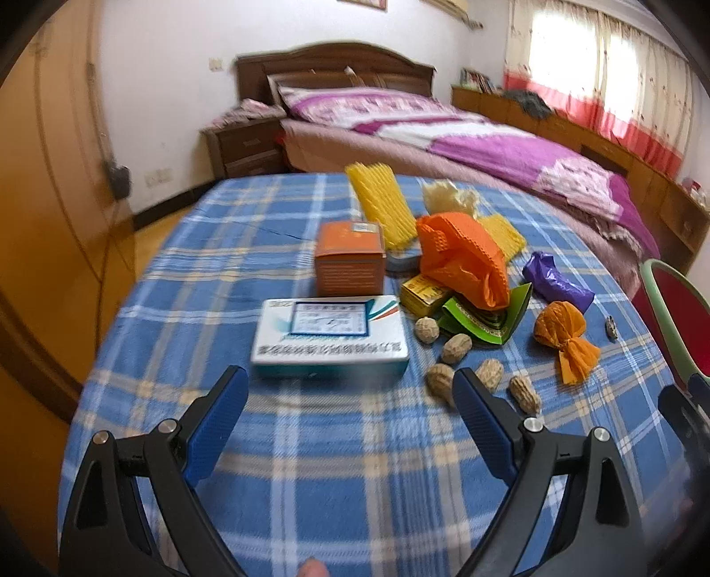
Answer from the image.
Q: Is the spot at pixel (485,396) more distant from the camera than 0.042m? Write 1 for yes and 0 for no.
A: 1
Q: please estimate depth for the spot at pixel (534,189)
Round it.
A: approximately 0.65m
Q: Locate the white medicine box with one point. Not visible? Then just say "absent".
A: (331,333)
